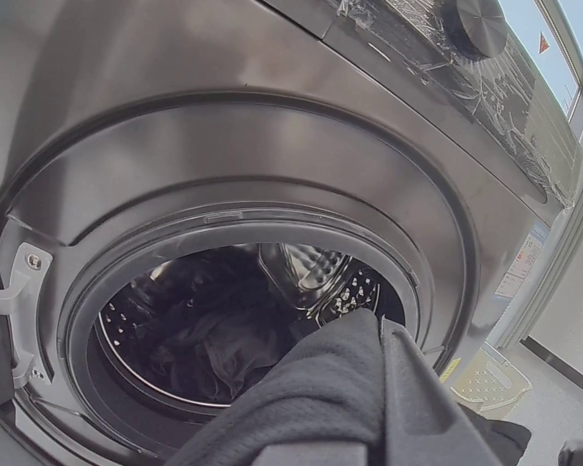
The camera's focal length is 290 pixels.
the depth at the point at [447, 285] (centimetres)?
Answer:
26.2 centimetres
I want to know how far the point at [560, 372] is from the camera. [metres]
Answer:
1.453 metres
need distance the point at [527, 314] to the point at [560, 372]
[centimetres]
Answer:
61.0 centimetres
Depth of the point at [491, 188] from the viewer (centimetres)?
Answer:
21.0 centimetres
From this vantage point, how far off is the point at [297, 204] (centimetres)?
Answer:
18.5 centimetres
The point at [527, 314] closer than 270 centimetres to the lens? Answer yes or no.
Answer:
yes
